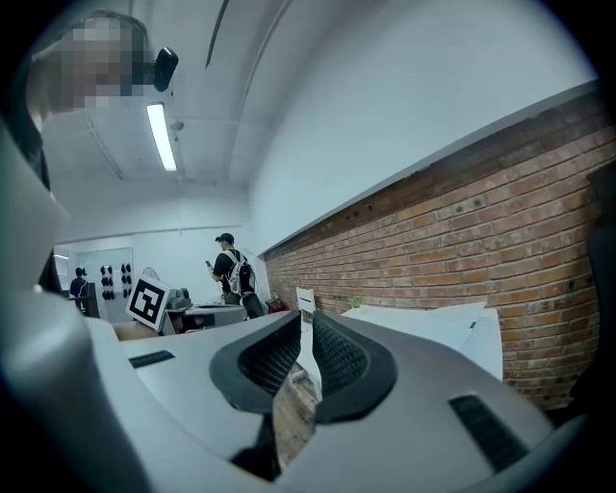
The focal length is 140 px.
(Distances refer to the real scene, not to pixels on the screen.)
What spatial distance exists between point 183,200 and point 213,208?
0.644 meters

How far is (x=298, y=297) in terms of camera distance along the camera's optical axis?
159.2 centimetres

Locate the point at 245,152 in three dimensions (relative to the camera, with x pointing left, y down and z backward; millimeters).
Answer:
(1056, -1547, -2132)

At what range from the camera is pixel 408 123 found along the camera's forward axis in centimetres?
43.8

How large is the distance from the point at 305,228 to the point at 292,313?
1205 millimetres

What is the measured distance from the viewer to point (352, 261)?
3.233ft

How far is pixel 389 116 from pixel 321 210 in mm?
679

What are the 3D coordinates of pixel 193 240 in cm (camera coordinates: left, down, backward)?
(215.0, -6.0, -233.4)

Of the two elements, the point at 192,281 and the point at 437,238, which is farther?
the point at 192,281

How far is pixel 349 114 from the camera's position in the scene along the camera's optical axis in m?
0.670

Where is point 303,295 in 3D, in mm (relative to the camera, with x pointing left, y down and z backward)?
(46, 545, -1482)

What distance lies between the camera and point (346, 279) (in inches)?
41.42

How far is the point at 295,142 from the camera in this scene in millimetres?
1199

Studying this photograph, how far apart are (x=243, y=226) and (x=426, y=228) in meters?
2.962

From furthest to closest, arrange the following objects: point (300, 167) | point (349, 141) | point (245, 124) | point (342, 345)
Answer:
point (245, 124) → point (300, 167) → point (349, 141) → point (342, 345)

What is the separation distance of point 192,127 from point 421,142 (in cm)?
254.7

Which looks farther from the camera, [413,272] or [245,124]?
[245,124]

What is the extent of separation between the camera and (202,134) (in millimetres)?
1536

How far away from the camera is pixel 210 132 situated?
1557 mm

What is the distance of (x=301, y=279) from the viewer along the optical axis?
1620mm

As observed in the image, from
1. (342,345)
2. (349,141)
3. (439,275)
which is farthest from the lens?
(349,141)

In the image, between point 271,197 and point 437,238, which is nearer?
point 437,238

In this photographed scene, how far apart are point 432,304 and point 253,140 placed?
276.8cm
